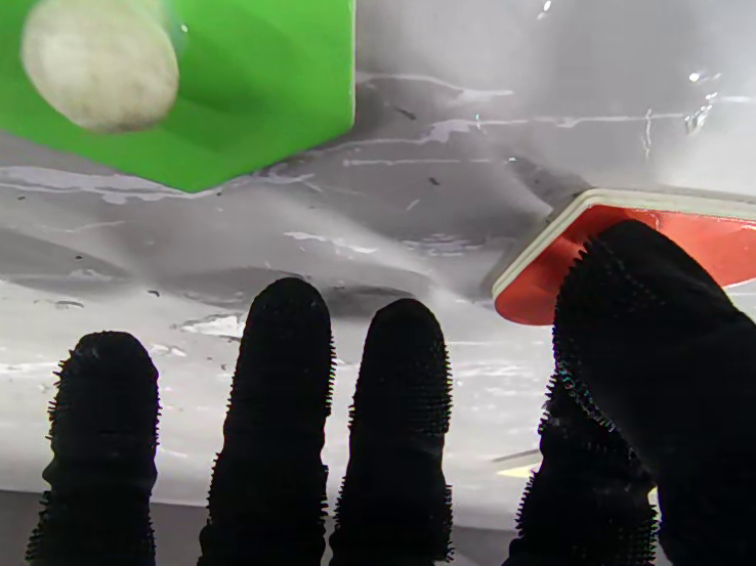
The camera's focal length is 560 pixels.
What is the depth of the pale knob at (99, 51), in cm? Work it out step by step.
True size ≈ 1.3 cm
Opposite edges: (24, 67), (170, 38)
Size in pixels = √((170 − 24)² + (67 − 38)²) = 149 px
Distance from the camera = focal length × true size ÷ size in pixels = 560 × 1.3 ÷ 149 = 4.9 cm
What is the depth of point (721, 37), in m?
0.059
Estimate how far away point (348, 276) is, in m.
0.108
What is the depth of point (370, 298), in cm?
11.7
